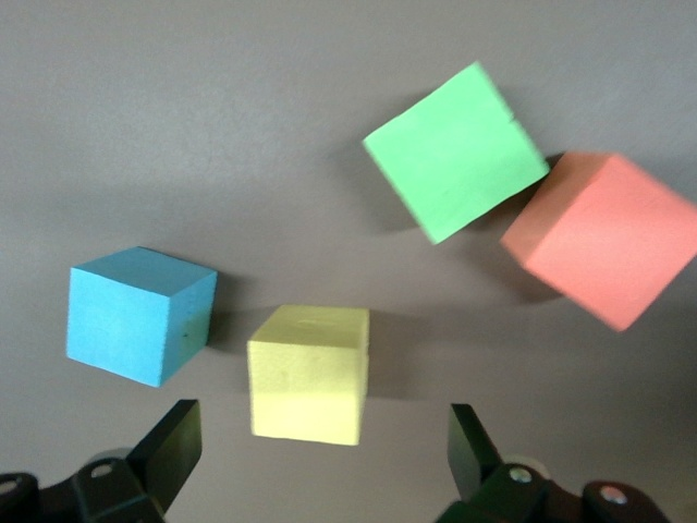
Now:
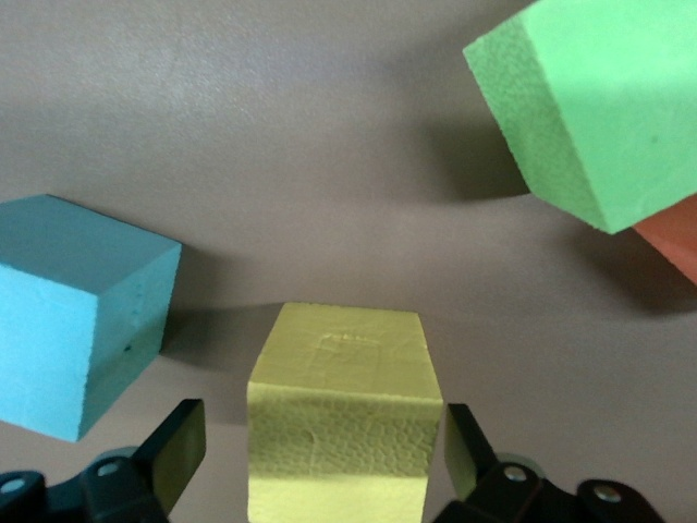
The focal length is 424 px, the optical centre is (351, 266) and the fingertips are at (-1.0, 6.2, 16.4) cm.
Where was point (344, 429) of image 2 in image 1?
[305, 368]
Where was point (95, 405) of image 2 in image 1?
[169, 365]
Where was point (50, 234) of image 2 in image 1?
[142, 268]
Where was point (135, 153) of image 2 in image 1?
[188, 218]
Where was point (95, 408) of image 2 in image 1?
[169, 367]
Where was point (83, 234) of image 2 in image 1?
[160, 267]
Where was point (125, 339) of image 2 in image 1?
[185, 327]
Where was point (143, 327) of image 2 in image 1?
[195, 321]
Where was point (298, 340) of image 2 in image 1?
[284, 323]
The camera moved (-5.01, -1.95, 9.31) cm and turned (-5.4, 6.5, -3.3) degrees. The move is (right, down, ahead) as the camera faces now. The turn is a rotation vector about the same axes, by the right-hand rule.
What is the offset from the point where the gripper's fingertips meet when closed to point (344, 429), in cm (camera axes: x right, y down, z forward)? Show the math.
Same point in image 1: (305, 368)
Lens distortion: small
Corrected for the turn = (305, 368) rotated by (5.4, -6.5, 3.3) degrees = (252, 324)
Parallax in y = 324 - 429 = -105 px
Pixels from centre = 324 - 266 = 58 px
Depth = (focal length · move down - pixels from centre · move ahead) / parallax = (424 · (-1.95) - 58 · 9.31) / (-105) = (-826.8 - 539.98) / (-105) = -1366.78 / (-105) = 13.0 cm
Right of the camera = (x - centre x) · depth / focal length = (344 - 351) · 13.0 / 424 = -0.2 cm
Down from the camera = (y - centre y) · depth / focal length = (429 - 266) · 13.0 / 424 = 5.0 cm
Offset = (right, down, depth) - fingertips = (-0.2, 5.0, 13.0) - (-1.0, 6.2, 16.4) = (0.8, -1.2, -3.4) cm
Is that point where the fingertips would close? maybe
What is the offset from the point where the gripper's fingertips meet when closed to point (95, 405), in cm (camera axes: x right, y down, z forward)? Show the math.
Same point in image 1: (169, 365)
Lens distortion: small
Corrected for the turn = (169, 365) rotated by (5.4, -6.5, 3.3) degrees = (108, 316)
Parallax in y = 316 - 405 = -89 px
Pixels from centre = 316 - 266 = 50 px
Depth = (focal length · move down - pixels from centre · move ahead) / parallax = (424 · (-1.95) - 50 · 9.31) / (-89) = (-826.8 - 465.5) / (-89) = -1292.3 / (-89) = 14.5 cm
Right of the camera ≈ -8.9 cm
Down from the camera ≈ 4.8 cm
Offset = (right, down, depth) - fingertips = (-8.9, 4.8, 14.5) - (-1.0, 6.2, 16.4) = (-7.9, -1.4, -1.9) cm
Is that point where the fingertips would close? no
